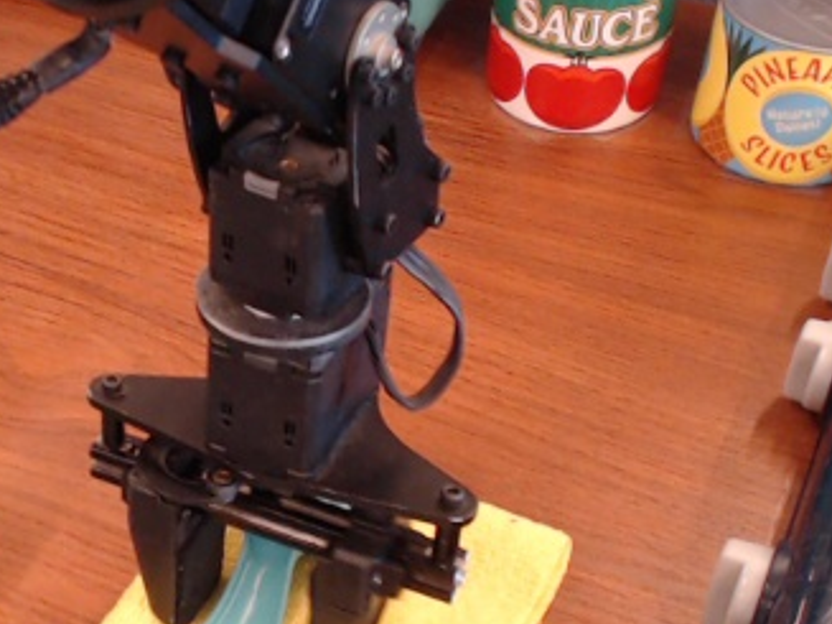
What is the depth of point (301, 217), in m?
0.319
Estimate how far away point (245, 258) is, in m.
0.333
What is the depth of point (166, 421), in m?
0.380
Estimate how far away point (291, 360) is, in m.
0.334
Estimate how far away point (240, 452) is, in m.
0.366
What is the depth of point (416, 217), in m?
0.340
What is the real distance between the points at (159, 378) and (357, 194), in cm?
10.0
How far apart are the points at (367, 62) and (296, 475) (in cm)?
10.8
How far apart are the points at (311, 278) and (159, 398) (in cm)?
7.5
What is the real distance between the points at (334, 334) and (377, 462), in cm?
4.8
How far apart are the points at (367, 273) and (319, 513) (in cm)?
7.5
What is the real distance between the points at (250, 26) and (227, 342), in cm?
8.5
